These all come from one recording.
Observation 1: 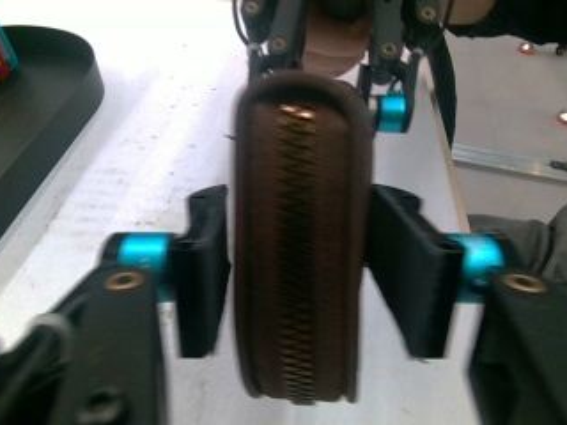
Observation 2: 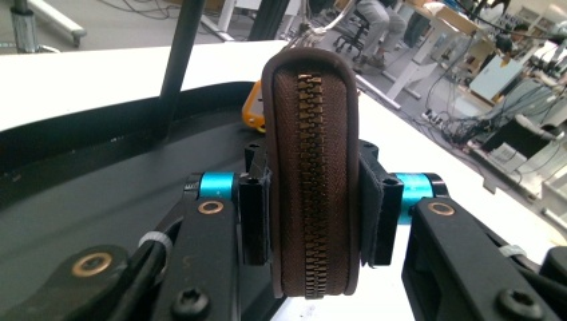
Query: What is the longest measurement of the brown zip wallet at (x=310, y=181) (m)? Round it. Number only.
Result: 0.08
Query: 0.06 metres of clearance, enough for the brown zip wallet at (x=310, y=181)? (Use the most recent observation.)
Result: Yes
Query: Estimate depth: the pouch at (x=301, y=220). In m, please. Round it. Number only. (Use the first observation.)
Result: 0.09
